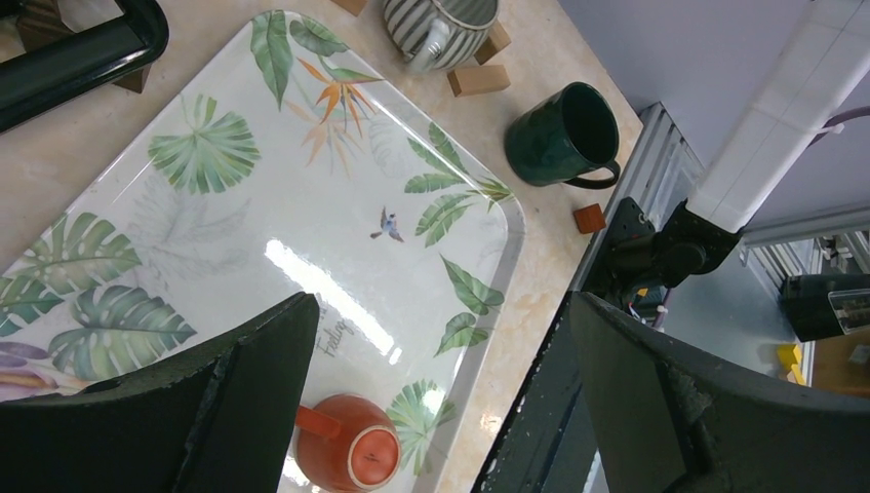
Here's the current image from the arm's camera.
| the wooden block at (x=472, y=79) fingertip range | 367 millimeters |
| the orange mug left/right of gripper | Left |
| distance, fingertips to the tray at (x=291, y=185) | 230 millimeters |
